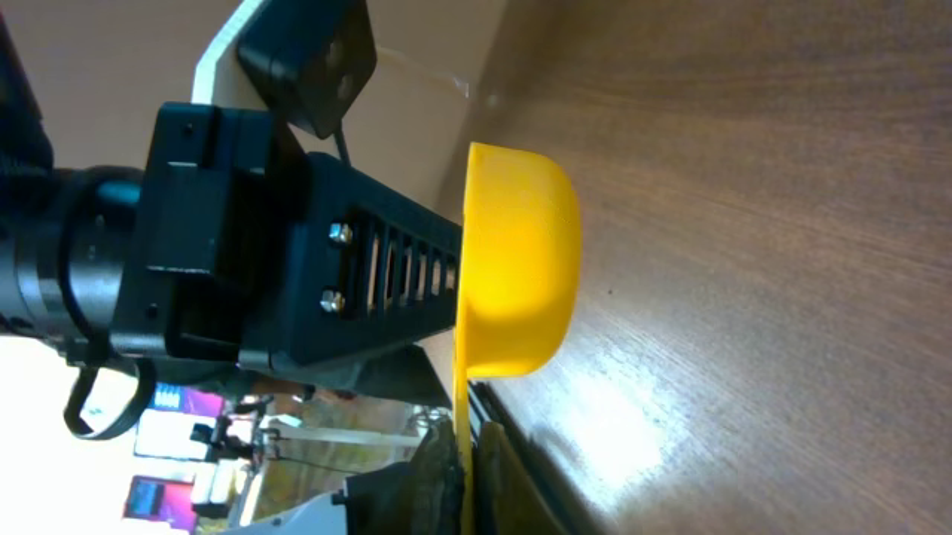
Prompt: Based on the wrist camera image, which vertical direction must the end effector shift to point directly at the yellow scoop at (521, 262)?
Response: up

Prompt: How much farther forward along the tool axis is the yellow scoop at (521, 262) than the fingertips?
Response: 2.2 cm

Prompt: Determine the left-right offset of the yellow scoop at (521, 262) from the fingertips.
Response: right by 1.0 cm

